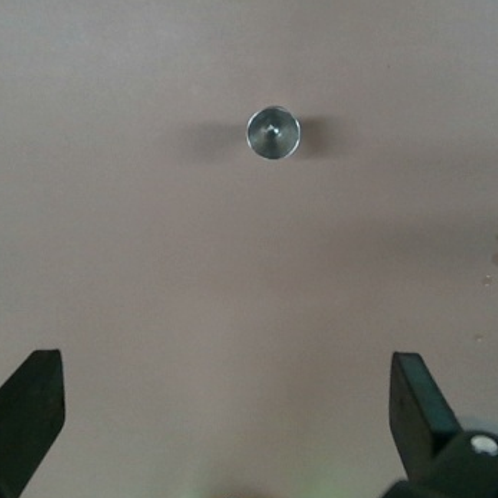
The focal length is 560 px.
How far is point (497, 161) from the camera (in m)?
0.611
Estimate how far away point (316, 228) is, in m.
0.630
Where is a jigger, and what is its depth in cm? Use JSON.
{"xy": [273, 132], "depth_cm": 61.0}
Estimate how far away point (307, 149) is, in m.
0.615
